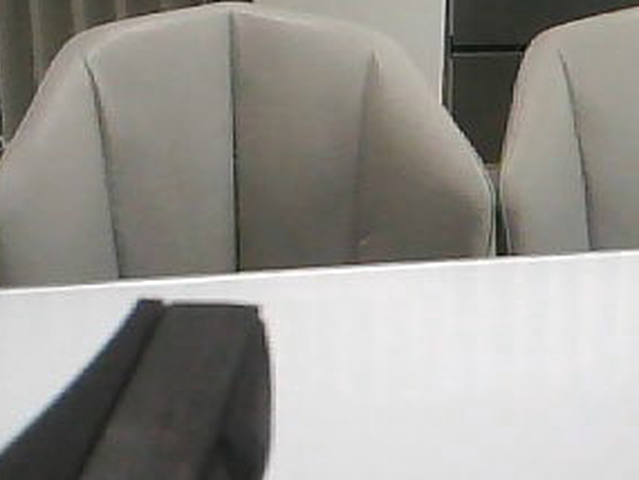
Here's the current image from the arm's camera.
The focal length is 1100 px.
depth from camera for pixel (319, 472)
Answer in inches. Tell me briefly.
The depth is 24.7 inches.

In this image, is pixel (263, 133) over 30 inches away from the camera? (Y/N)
Y

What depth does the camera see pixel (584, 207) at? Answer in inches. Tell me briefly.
About 46.6 inches from the camera.

